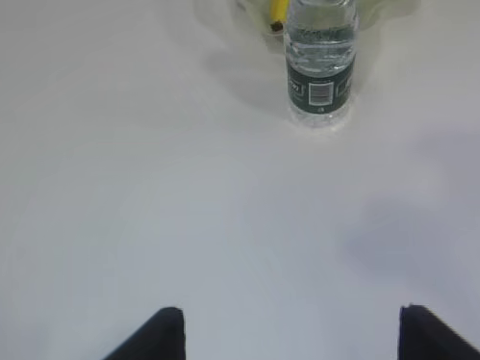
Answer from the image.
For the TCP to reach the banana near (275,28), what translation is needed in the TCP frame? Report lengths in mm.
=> Left by 12 millimetres / up by 76 millimetres / forward by 393 millimetres.
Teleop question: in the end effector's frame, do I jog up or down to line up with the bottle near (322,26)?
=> Up.
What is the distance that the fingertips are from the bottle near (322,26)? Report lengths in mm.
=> Approx. 286 millimetres.
